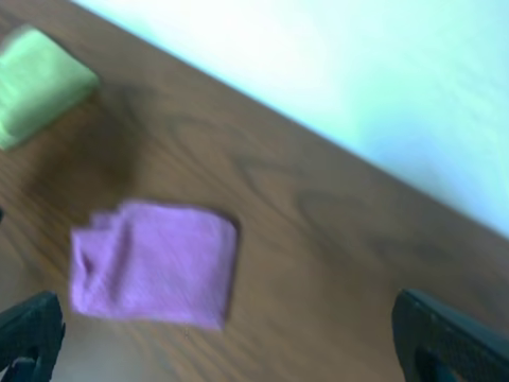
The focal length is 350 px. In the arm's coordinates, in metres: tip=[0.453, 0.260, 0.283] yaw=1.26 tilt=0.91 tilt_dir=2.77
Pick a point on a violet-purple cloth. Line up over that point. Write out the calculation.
Violet-purple cloth: pixel (153, 256)
Going straight down, the gripper lands at: (199, 352)
Offset right in the picture ≈ -0.050 m
Offset up in the picture ≈ 0.085 m
Picture right, in the arm's axes = (cos(yaw), sin(yaw)) = (cos(1.26), sin(1.26)) = (0.306, 0.952)
Picture up, in the arm's axes = (-sin(yaw), cos(yaw)) = (-0.952, 0.306)
Move = offset right × picture right + offset up × picture up = -0.050 × (0.306, 0.952) + 0.085 × (-0.952, 0.306) = (-0.096, -0.022) m
Target = tip + move = (0.453, 0.260) + (-0.096, -0.022) = (0.357, 0.238) m
Length of the move = √((-0.096)² + (-0.022)²) = 0.098 m
Lined up before moving (within 0.02 m)? 0.098 ≥ 0.02, so no
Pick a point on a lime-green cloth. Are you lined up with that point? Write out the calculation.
Lime-green cloth: pixel (14, 93)
Going straight down, the gripper lands at: (199, 352)
Offset right in the picture ≈ -0.244 m
Offset up in the picture ≈ 0.284 m
Picture right, in the arm's axes = (cos(yaw), sin(yaw)) = (cos(1.26), sin(1.26)) = (0.306, 0.952)
Picture up, in the arm's axes = (-sin(yaw), cos(yaw)) = (-0.952, 0.306)
Move = offset right × picture right + offset up × picture up = -0.244 × (0.306, 0.952) + 0.284 × (-0.952, 0.306) = (-0.345, -0.145) m
Target = tip + move = (0.453, 0.260) + (-0.345, -0.145) = (0.108, 0.115) m
Length of the move = √((-0.345)² + (-0.145)²) = 0.374 m
Lined up (within 0.02 m)? 0.374 ≥ 0.02, so no
